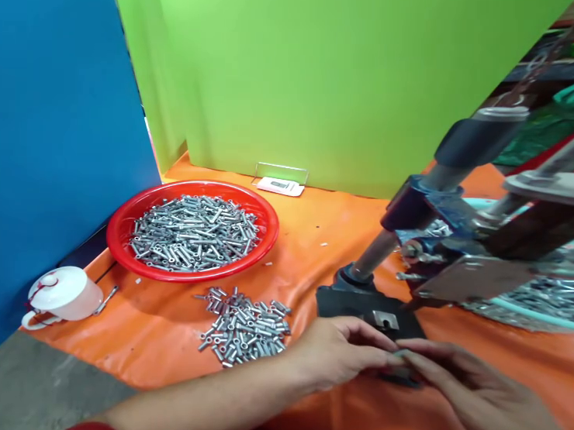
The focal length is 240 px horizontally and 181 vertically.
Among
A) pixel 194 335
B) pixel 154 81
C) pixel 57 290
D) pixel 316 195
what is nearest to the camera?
pixel 57 290

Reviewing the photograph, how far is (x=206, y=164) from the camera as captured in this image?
0.750 metres

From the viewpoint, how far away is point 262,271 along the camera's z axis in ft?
1.689

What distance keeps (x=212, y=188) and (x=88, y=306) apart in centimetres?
44.7

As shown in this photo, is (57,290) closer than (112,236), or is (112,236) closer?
(57,290)

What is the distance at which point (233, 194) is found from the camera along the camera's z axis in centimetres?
62.3

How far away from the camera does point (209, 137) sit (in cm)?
68.3

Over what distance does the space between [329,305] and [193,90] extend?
26.35 inches

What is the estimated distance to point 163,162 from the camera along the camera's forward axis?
27.82 inches

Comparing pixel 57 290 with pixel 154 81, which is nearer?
pixel 57 290

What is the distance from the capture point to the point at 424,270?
0.300m

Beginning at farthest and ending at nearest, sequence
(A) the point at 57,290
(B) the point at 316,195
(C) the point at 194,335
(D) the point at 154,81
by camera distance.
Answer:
(B) the point at 316,195
(D) the point at 154,81
(C) the point at 194,335
(A) the point at 57,290

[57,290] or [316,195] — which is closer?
[57,290]

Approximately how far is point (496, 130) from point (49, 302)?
1.924 ft

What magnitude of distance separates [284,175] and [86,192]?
533mm

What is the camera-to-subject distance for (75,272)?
1.050 ft

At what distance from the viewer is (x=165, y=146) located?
2.206 ft

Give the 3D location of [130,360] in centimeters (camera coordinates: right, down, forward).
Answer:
(-22.7, 29.9, 33.6)

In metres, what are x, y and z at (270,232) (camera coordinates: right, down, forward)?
(-0.032, 0.042, 0.476)

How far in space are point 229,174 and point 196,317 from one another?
21.27 inches

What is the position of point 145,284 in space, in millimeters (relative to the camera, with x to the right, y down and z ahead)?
(-265, 188, 431)

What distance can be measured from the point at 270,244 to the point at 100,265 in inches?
14.33

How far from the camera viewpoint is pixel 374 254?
17.33 inches
